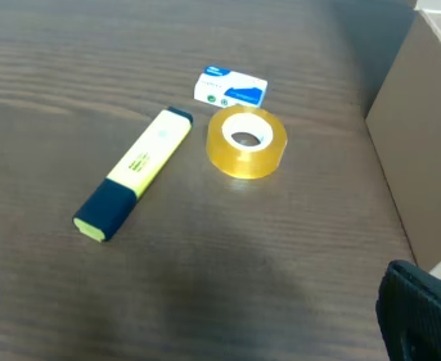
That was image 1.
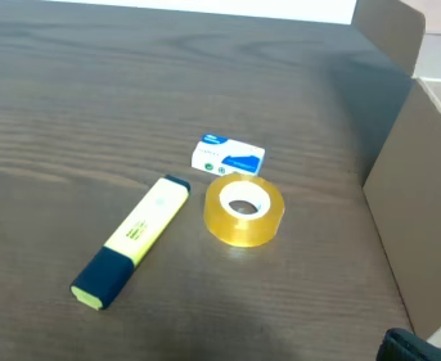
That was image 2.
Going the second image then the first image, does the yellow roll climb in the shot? Yes
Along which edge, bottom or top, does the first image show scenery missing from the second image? Bottom
